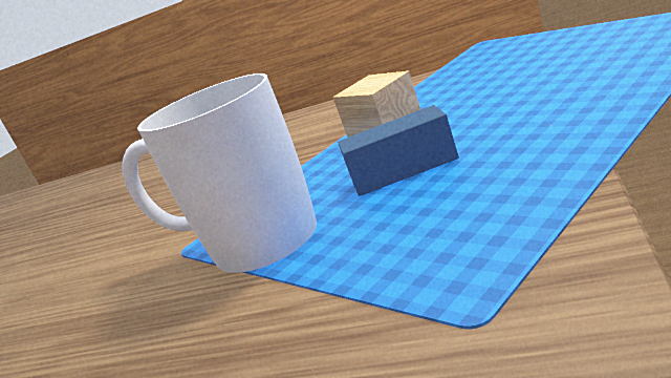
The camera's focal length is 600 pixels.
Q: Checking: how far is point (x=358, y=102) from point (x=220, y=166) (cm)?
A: approx. 17 cm
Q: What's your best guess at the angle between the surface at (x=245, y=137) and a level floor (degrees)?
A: approx. 90°
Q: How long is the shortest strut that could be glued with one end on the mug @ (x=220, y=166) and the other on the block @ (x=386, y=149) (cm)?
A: approx. 3 cm
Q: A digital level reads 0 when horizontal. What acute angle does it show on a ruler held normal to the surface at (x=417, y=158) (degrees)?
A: approx. 0°
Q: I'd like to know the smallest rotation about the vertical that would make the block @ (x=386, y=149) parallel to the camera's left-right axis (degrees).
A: approx. 7°
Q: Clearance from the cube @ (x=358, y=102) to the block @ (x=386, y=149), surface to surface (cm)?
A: approx. 4 cm
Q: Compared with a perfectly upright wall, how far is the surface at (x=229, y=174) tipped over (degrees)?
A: approx. 1°
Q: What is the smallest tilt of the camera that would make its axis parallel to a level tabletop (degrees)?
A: approx. 22°
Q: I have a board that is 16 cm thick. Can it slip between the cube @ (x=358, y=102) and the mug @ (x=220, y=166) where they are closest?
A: no
